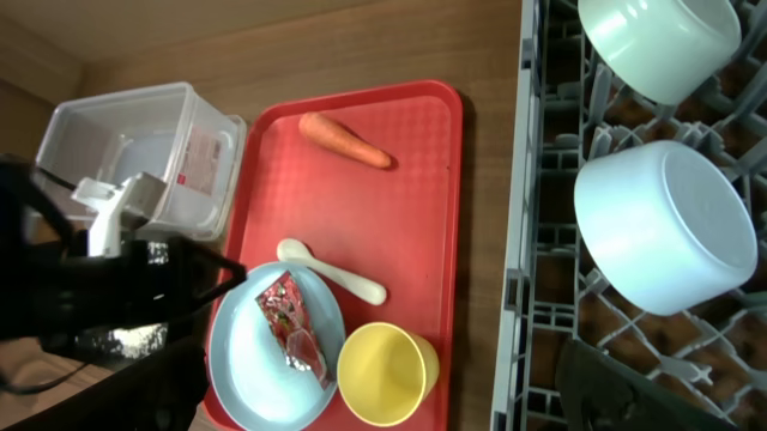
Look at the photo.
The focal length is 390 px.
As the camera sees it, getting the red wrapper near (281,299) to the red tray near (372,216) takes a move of 10 cm right, 10 cm up and 0 cm back.
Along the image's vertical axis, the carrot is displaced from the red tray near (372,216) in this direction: up.
